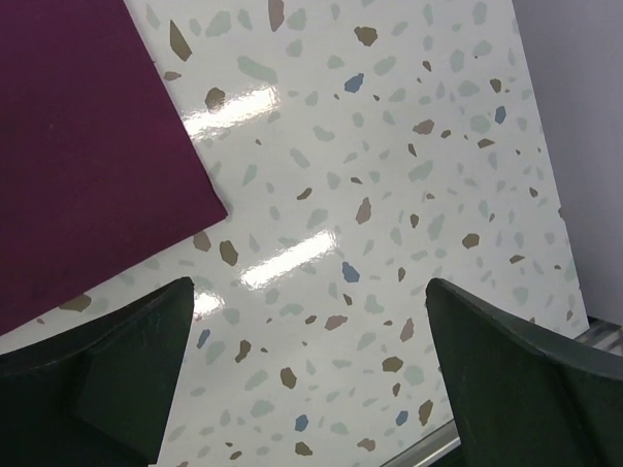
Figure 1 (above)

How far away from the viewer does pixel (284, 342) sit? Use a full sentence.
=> The scene depth at pixel (284, 342) is 334 mm.
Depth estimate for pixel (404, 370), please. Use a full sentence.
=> In camera coordinates, pixel (404, 370) has a depth of 374 mm.
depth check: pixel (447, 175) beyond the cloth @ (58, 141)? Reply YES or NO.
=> YES
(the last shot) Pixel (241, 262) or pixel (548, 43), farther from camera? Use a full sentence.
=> As for pixel (241, 262) and pixel (548, 43), the farther away is pixel (548, 43).
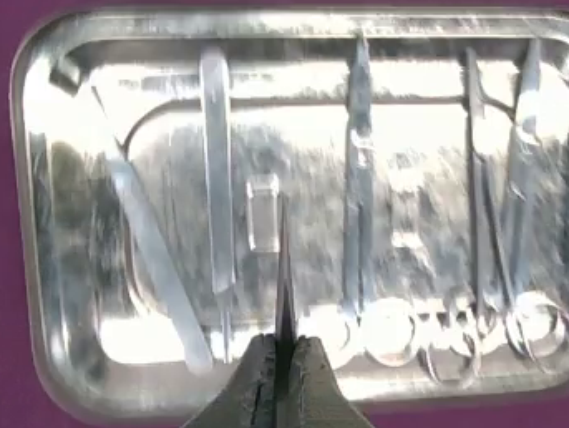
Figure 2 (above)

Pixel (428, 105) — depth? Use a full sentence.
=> The distance from the camera to pixel (428, 105) is 262 mm.
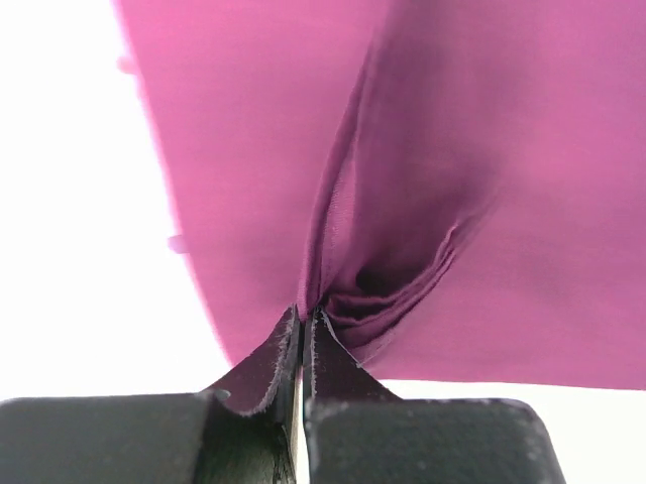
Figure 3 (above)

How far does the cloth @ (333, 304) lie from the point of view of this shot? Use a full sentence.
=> Measured from the camera, the cloth @ (333, 304) is 164 mm away.
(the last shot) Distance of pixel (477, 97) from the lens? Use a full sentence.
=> The range from the camera to pixel (477, 97) is 149 mm.
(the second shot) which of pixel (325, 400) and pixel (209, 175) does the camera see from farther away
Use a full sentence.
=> From the camera's viewpoint, the farther of pixel (325, 400) and pixel (209, 175) is pixel (209, 175).
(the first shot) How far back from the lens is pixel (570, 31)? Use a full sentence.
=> The camera sees pixel (570, 31) at a depth of 352 mm.
